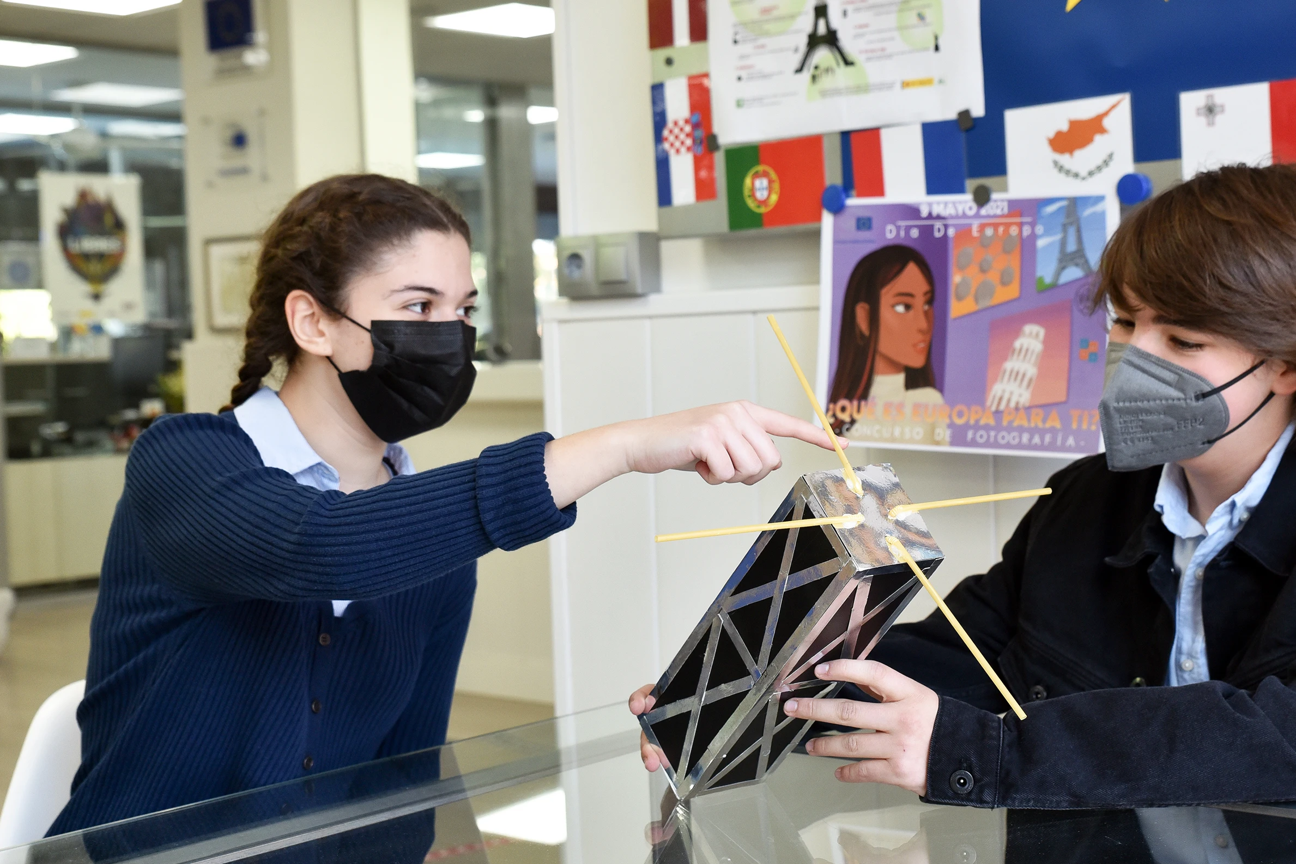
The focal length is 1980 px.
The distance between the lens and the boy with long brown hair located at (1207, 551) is 1.6 metres.
